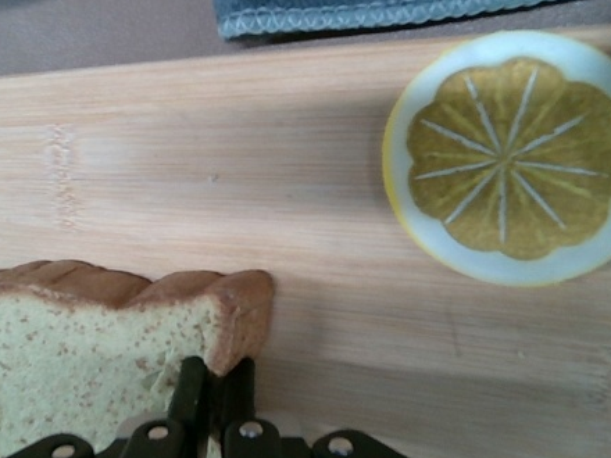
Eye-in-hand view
What's the range from the camera to the surface at <381, 350>, in centimetres? Somewhere near 15.3cm.
What's the range from the camera to the surface at <463, 307>, in centimetres? Somewhere near 14.3cm.
What's the range from the camera to the surface at <22, 167>, in centimetres? Somewhere near 17.8cm.
What's the range from the camera to the surface at <558, 355>, in centimetres? Somewhere near 13.9cm.
What's the range from the camera to the surface at <172, 210>, in centimetres? Somewhere near 16.3cm.
What's the range from the camera to the surface at <322, 379>, in centimetres? Somewhere near 16.2cm.
What's the depth of the surface at <88, 131> in this frame, in centimetres? Close to 16.5cm.
